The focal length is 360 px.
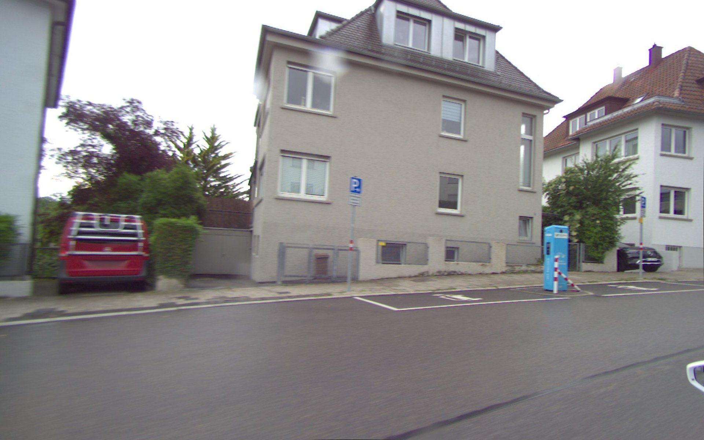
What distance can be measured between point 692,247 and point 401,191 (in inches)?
633

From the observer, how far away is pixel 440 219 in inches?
569

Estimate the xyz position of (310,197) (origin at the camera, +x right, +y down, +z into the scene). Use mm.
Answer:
(-1548, -852, 12609)

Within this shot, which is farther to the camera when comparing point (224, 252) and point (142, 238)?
point (224, 252)

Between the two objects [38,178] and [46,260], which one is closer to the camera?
[38,178]

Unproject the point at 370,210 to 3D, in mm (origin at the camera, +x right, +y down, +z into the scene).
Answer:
(585, -434, 13406)

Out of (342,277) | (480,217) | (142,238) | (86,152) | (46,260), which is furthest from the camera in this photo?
(46,260)

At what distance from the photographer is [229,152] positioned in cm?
2875

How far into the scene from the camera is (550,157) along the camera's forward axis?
26.4 m

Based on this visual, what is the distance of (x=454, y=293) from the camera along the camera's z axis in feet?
30.1

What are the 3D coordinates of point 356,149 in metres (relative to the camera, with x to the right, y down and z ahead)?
(0.06, -2.60, 13.28)

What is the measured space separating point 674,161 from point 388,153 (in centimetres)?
1552

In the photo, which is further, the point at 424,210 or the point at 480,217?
the point at 480,217

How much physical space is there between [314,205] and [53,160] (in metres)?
14.8

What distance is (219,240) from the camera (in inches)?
752

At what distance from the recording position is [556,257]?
33.5 ft

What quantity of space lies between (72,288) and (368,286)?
7390 millimetres

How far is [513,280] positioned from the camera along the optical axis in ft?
38.2

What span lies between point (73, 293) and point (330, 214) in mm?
7480

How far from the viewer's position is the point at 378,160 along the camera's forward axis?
44.5 ft

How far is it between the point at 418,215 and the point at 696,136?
52.6 feet

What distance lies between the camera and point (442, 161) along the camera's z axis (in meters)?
14.5

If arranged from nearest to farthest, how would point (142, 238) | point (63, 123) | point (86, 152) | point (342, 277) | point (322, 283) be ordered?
point (142, 238), point (322, 283), point (342, 277), point (63, 123), point (86, 152)
